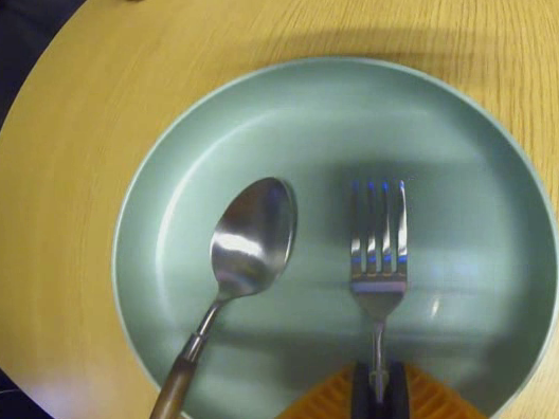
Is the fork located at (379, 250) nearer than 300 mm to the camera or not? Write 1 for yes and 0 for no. 1
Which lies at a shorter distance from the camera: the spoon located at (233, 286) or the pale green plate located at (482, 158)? pale green plate
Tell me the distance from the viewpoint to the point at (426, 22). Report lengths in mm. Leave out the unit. 169
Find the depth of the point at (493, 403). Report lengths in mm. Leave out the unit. 95
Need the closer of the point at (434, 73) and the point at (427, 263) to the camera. point at (427, 263)
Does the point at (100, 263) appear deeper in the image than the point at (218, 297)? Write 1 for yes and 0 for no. 1
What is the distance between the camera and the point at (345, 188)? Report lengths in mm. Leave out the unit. 157
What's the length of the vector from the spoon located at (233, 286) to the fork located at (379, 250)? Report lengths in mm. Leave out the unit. 73
